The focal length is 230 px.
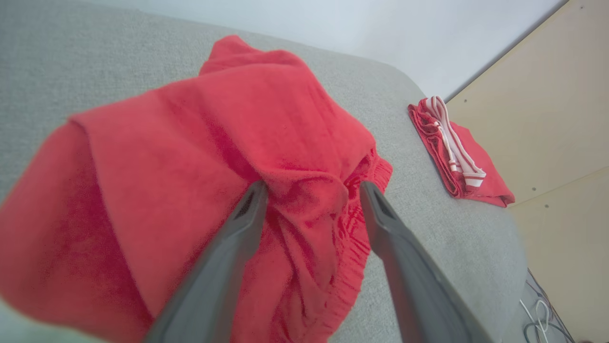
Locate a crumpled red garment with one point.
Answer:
(214, 129)

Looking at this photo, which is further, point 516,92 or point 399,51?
point 516,92

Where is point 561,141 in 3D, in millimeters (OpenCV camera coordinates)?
(1005, -92, 848)

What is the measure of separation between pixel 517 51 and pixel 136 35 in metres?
1.368

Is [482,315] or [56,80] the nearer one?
[56,80]

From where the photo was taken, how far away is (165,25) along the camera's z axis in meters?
0.230

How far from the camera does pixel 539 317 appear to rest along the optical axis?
2.782 ft

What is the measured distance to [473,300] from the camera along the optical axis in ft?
0.761

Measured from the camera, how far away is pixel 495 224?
342 mm

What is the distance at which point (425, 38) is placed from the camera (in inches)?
27.71

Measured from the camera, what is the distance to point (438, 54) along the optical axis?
810mm

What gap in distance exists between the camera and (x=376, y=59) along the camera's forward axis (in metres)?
0.696

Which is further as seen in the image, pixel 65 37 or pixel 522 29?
pixel 522 29

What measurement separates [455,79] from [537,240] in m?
0.793

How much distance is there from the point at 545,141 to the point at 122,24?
52.53 inches

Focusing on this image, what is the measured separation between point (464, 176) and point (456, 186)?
23 mm

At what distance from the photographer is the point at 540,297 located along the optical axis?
36.38 inches

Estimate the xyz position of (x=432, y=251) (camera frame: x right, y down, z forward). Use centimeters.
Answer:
(13.0, 8.8, 23.1)
